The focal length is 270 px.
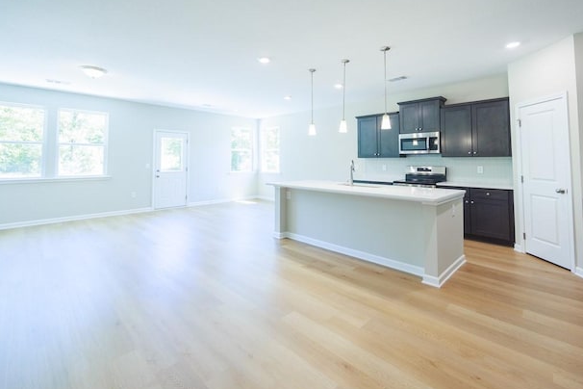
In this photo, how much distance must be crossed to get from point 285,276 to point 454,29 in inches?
131

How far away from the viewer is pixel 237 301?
99.0 inches

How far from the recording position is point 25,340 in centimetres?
196

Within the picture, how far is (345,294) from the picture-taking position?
8.70ft

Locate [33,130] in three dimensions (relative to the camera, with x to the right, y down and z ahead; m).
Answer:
(-5.11, -1.27, 5.42)

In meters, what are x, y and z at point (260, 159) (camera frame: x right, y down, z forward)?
(-1.08, -1.22, 9.50)

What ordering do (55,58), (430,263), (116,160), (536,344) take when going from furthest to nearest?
(116,160)
(55,58)
(430,263)
(536,344)

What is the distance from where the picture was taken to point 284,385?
155 centimetres

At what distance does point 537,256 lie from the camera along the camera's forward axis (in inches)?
144

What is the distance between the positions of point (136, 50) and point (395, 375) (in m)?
4.49

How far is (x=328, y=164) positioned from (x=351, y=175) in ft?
10.9

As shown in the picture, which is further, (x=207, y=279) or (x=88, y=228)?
(x=88, y=228)

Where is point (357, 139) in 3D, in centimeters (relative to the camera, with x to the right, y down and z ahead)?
(154, -130, 642)

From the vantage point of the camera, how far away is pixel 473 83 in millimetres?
4827

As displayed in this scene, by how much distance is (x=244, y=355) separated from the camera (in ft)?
5.90

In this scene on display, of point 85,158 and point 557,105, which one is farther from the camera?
point 85,158

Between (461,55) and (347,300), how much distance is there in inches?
142

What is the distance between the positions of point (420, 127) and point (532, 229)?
7.82 feet

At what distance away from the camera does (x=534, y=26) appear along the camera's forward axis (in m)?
2.96

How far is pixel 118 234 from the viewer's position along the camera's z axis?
15.9ft

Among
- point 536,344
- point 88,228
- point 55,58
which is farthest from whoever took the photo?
point 88,228

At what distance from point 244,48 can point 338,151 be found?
13.1 ft

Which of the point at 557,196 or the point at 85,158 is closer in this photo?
the point at 557,196
